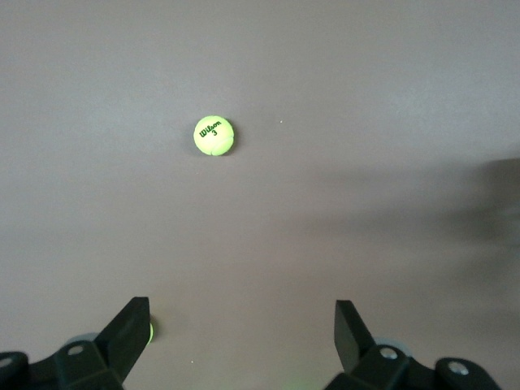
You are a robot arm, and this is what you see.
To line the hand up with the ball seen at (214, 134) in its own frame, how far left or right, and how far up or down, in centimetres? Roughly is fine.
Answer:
Left: 7 centimetres, up: 14 centimetres.
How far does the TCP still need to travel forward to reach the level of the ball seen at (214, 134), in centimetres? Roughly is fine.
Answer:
37 centimetres.
